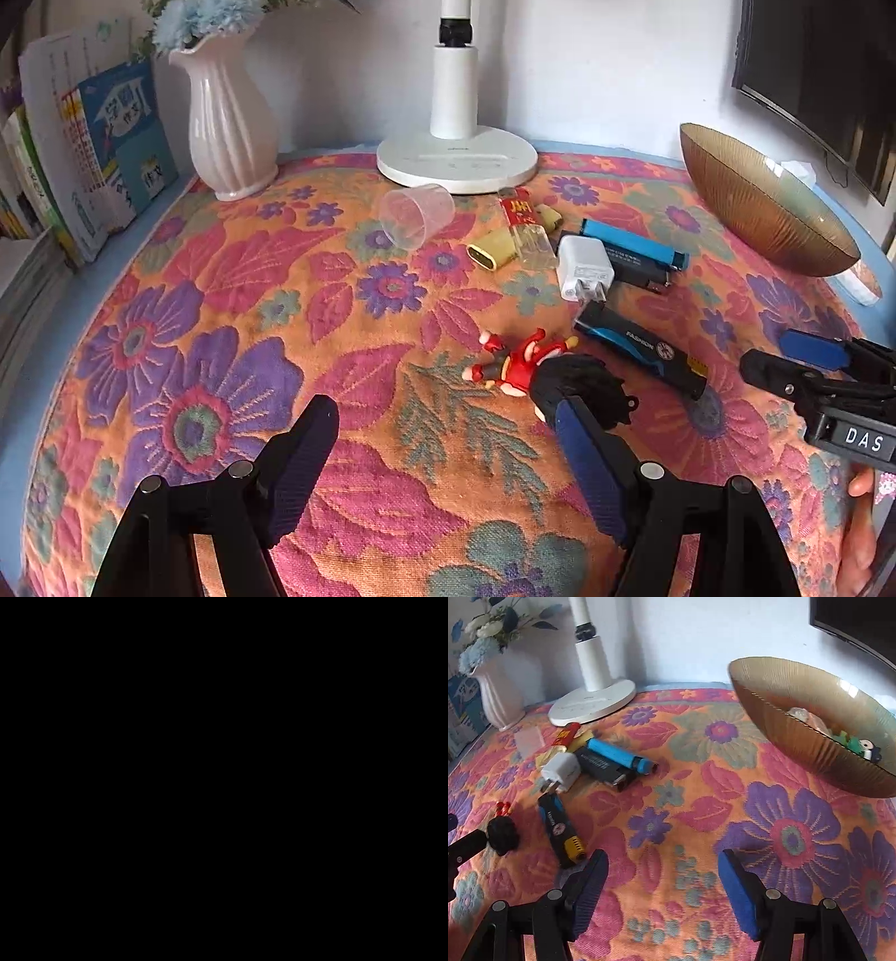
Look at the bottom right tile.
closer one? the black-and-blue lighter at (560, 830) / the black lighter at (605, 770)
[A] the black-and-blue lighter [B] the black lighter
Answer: A
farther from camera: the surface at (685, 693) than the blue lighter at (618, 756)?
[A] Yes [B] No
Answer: A
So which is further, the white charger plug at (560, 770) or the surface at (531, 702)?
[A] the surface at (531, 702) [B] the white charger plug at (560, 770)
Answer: A
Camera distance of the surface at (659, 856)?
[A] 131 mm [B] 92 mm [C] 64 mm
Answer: A
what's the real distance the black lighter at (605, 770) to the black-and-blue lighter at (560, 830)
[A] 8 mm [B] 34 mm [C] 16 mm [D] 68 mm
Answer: D
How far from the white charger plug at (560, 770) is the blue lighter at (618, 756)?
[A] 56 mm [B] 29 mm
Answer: A
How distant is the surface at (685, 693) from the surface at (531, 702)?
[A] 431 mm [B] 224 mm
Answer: A
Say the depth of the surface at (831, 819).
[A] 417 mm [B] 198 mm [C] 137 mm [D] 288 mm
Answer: C
